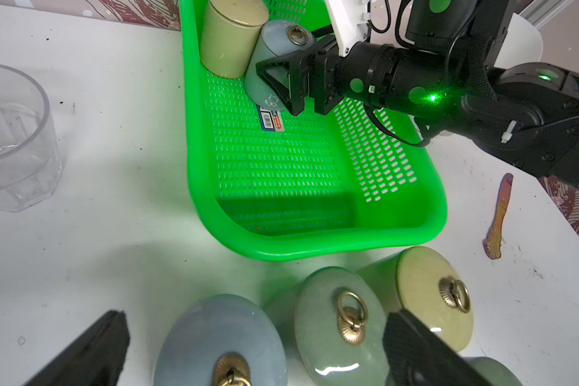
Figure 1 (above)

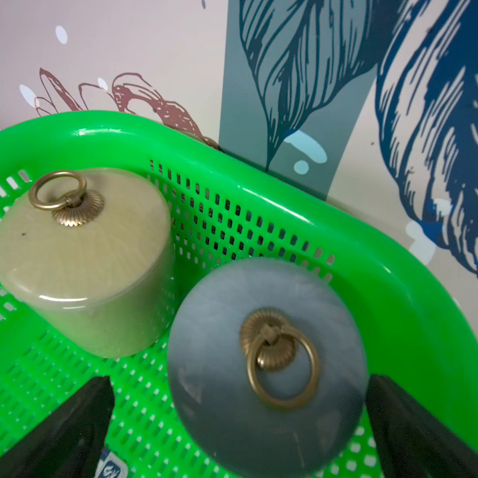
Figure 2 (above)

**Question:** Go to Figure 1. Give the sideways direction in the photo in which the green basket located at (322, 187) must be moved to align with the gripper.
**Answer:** Left

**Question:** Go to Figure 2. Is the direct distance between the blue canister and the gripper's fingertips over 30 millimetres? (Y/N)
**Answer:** N

